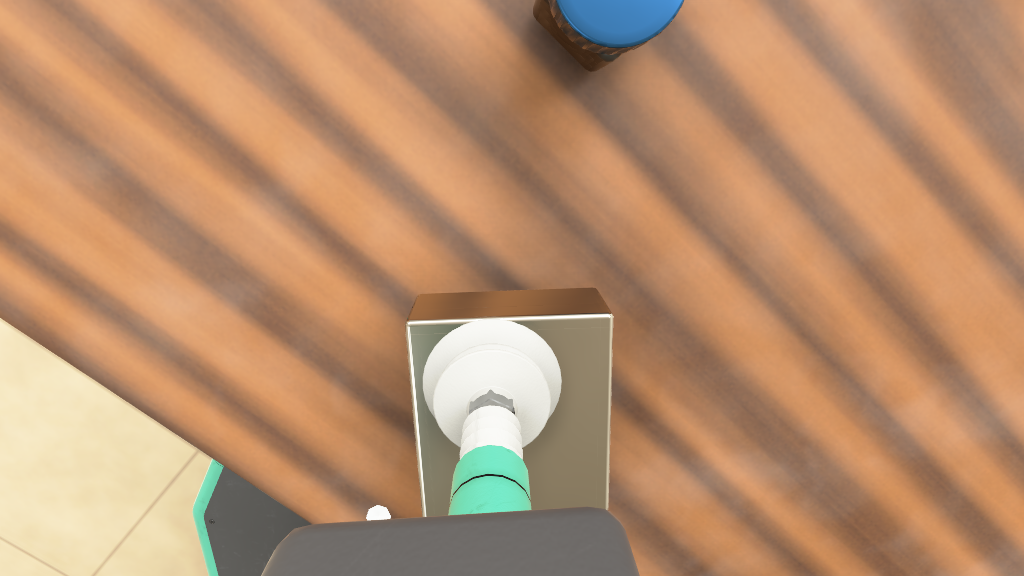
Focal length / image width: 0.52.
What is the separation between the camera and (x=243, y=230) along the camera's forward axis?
0.215 m

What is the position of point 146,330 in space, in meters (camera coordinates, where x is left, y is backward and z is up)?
(0.151, -0.226, -0.018)

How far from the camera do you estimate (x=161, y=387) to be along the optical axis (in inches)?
9.18

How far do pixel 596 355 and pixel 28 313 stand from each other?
229mm

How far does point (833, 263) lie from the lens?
0.742ft

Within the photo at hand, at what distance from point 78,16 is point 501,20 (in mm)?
149

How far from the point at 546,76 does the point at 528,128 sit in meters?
0.020

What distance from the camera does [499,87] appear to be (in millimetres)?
203

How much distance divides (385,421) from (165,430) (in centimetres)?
109.8

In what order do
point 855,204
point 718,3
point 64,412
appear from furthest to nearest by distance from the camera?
point 64,412, point 855,204, point 718,3

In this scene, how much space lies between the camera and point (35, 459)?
111.2 centimetres

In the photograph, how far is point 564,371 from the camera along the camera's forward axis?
0.176m

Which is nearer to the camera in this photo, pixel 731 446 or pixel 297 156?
pixel 297 156

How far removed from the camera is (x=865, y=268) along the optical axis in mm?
227

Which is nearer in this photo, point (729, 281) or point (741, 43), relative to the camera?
point (741, 43)

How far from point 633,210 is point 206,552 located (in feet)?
3.227

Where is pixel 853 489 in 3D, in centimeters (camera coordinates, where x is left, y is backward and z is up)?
(-16.1, -25.8, -9.5)

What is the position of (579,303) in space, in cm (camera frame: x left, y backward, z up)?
(-2.2, -18.1, -0.5)

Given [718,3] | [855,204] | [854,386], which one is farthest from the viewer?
[854,386]

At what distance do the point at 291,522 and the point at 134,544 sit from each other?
1.881 ft

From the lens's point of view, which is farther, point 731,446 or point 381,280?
point 731,446

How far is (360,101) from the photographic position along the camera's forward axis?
0.666 ft

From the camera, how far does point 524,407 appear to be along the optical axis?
0.532ft
